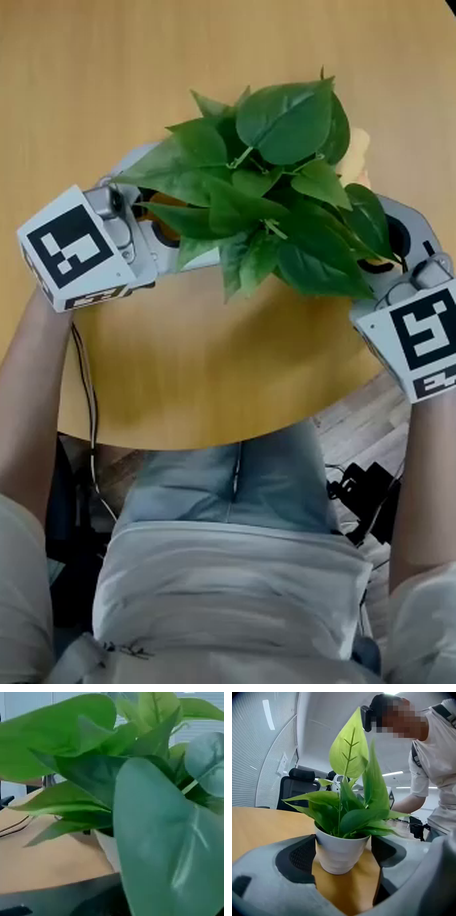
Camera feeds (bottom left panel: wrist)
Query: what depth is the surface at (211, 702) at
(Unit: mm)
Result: 656 mm.
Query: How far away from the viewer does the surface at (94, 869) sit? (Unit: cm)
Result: 24.2 cm.
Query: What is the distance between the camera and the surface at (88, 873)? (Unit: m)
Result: 0.238 m.
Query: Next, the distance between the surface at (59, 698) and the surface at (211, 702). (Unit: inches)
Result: 49.7 in.
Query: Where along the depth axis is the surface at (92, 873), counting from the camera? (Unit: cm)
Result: 23.6 cm.
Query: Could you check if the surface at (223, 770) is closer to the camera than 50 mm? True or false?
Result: False.
